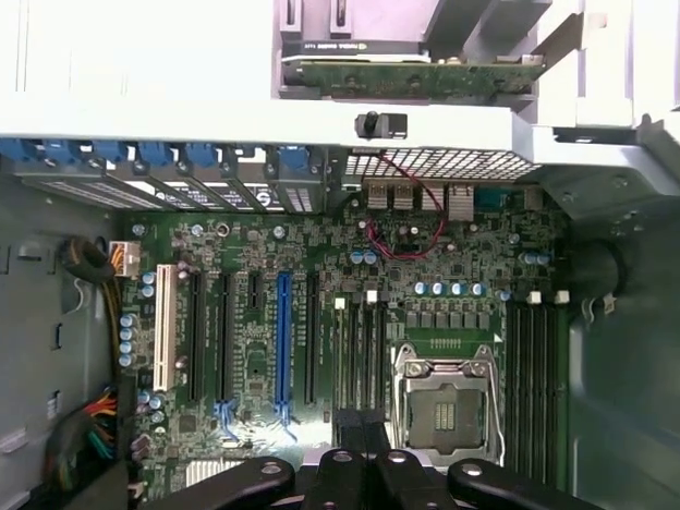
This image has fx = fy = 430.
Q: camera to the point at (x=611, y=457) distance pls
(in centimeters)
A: about 26.5 centimeters
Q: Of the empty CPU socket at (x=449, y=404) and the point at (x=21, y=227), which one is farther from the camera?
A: the empty CPU socket at (x=449, y=404)
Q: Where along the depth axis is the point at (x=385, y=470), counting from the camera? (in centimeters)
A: about 9.3 centimeters
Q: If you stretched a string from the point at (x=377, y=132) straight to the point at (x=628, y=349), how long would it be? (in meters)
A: about 0.211 meters
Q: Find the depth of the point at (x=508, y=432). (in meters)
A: about 0.305 meters
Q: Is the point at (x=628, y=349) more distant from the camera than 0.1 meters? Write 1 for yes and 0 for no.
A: 1
